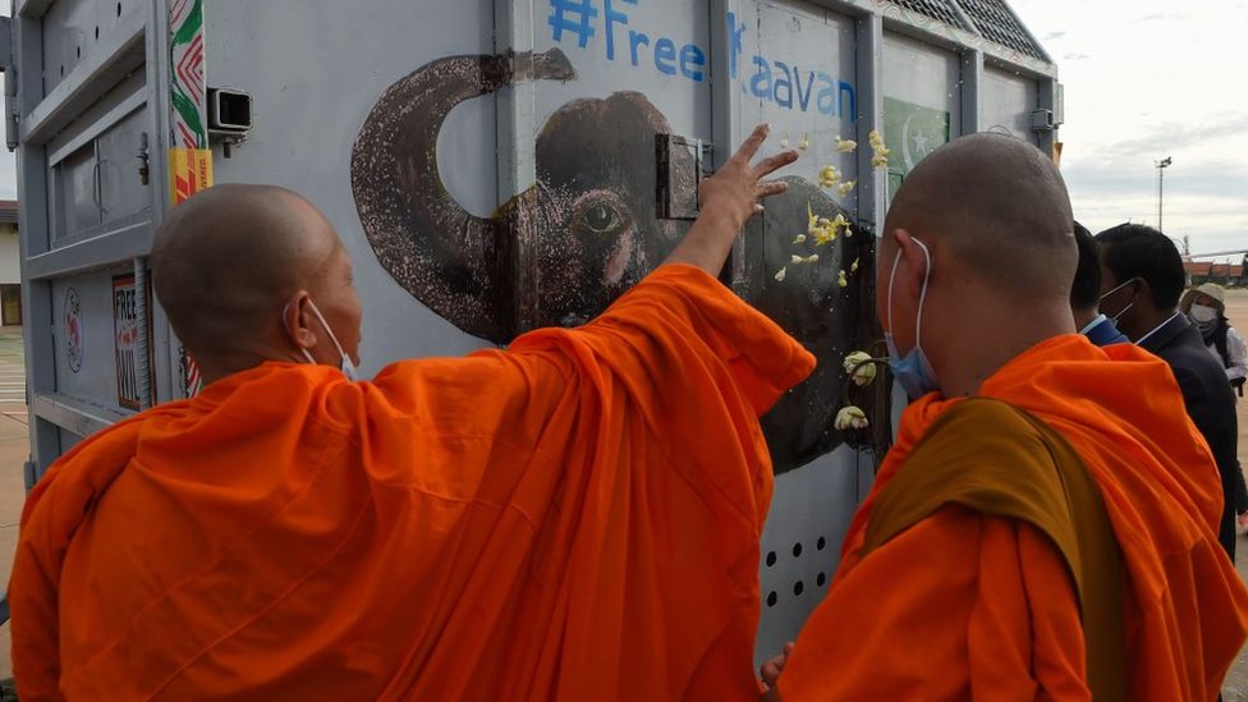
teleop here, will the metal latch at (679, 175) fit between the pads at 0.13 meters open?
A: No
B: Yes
B: Yes
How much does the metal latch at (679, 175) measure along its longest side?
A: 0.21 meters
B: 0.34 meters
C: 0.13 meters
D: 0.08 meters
C: 0.13 meters
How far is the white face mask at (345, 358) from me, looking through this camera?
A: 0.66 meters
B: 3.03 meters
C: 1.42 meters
C: 1.42 meters
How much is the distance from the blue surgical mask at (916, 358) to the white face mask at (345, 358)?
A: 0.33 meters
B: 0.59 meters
B: 0.59 meters
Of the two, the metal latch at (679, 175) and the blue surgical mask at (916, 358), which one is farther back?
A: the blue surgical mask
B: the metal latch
B: the metal latch
